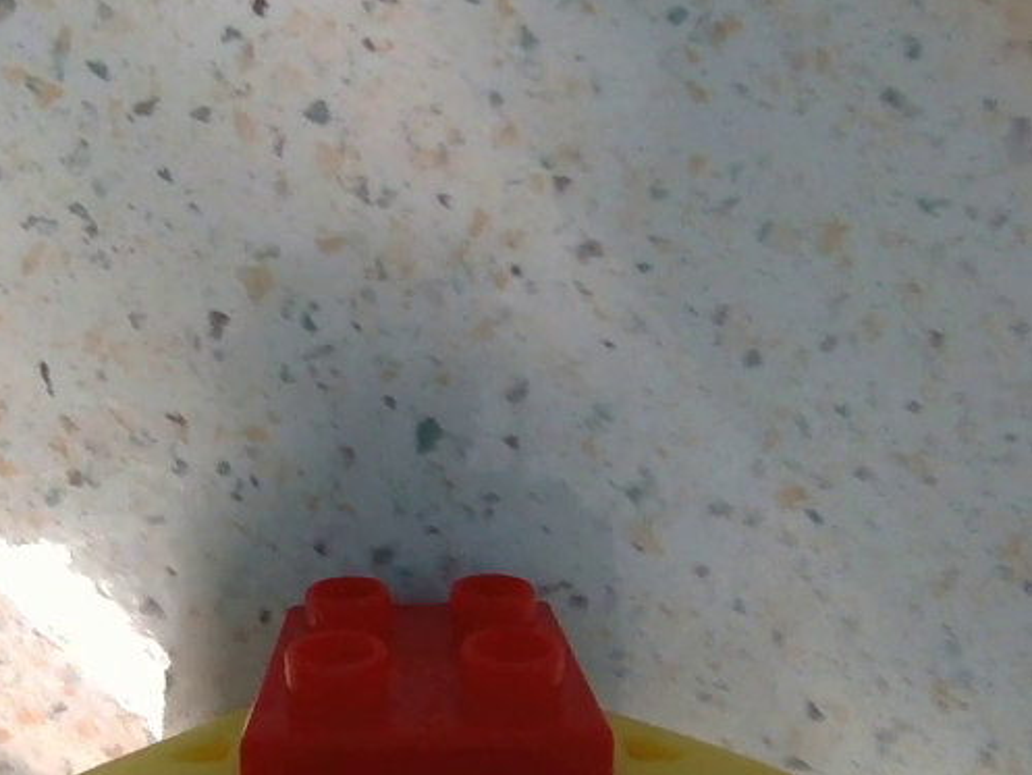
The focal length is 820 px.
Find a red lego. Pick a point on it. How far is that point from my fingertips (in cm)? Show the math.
Where the fingertips would meet: at (428, 755), depth ≈ 9.3 cm
Red lego: at (428, 740), depth ≈ 6.4 cm
Ahead = object depth − fingertip depth = 6.4 − 9.3 = -2.9 cm
Right of the fingertips ≈ 0.0 cm
Down from the fingertips ≈ -1.2 cm
Total distance = √(ahead² + right² + down²) = √((-2.9)² + 0.0² + (-1.2)²) = 3.1 cm
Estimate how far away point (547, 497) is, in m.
0.100
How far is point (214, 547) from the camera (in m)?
0.099
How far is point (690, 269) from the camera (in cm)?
9.7
